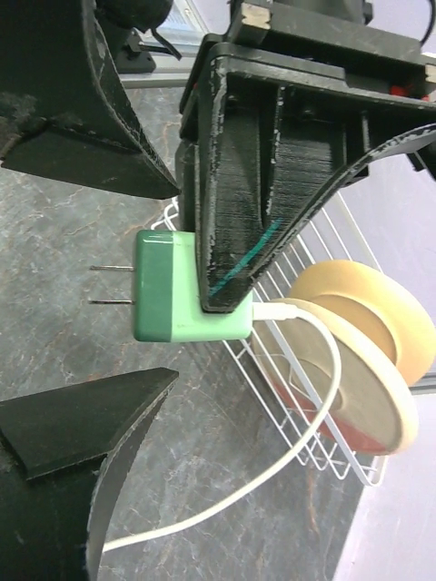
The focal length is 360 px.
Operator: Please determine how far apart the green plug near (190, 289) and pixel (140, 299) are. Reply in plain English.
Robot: I get 18 millimeters.
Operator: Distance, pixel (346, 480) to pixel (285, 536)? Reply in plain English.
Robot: I'd say 159 millimeters.
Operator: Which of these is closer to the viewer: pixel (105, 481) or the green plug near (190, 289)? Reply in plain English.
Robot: It looks like pixel (105, 481) is nearer.
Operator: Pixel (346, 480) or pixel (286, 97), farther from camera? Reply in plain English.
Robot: My answer is pixel (346, 480).
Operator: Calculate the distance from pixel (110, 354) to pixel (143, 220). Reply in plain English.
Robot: 172 millimeters or so.
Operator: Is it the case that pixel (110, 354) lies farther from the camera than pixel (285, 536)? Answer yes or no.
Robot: no
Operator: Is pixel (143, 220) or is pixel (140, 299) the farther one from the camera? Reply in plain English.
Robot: That would be pixel (143, 220).
